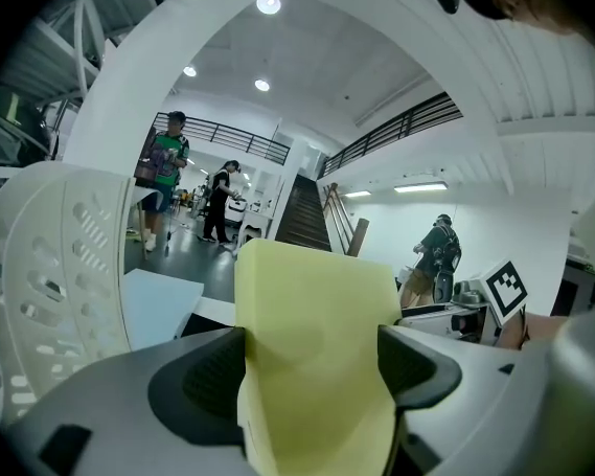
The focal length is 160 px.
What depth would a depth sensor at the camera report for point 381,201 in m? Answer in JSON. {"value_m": 4.17}
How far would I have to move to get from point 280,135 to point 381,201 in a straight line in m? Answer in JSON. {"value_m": 4.65}
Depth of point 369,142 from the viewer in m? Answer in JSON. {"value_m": 3.47}
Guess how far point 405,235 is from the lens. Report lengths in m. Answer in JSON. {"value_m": 3.09}
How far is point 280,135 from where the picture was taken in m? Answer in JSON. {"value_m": 5.83}
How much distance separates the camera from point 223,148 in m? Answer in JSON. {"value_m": 5.26}
